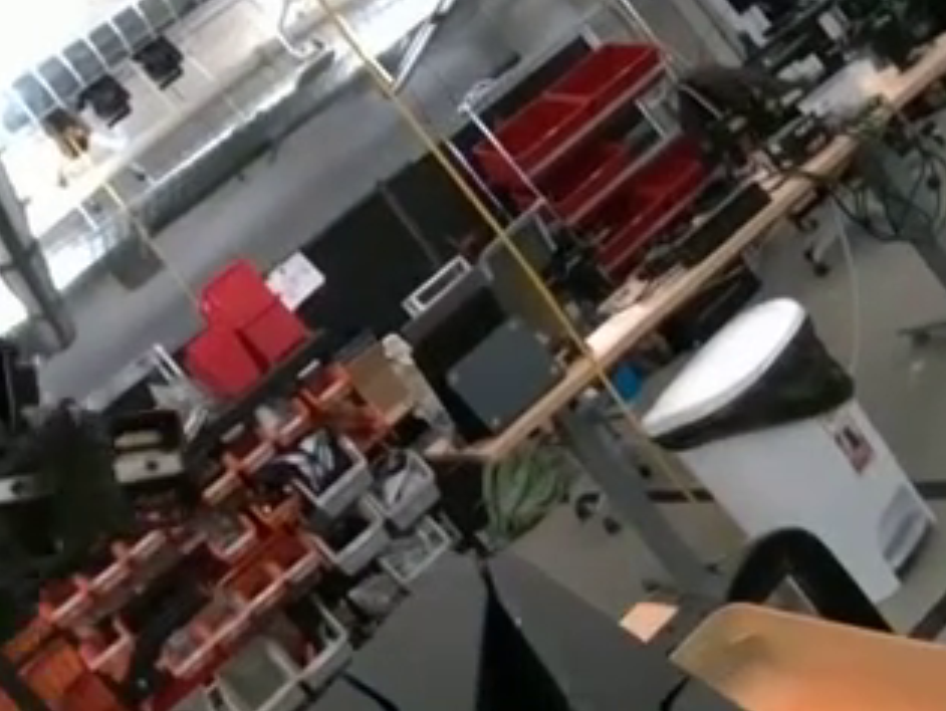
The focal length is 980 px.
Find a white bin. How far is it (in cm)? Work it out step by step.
Pixel: (760, 420)
Opposite edges: (704, 348), (907, 558)
Size in pixels = sqrt((907 - 704)^2 + (558 - 348)^2) = 292 px
Real size ≈ 63.2 cm
Distance = focal length * real size / size in pixels = 980 * 63.2 / 292 = 212.1 cm
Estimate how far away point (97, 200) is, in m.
4.403
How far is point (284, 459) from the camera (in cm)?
223.4
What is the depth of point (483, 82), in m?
4.811
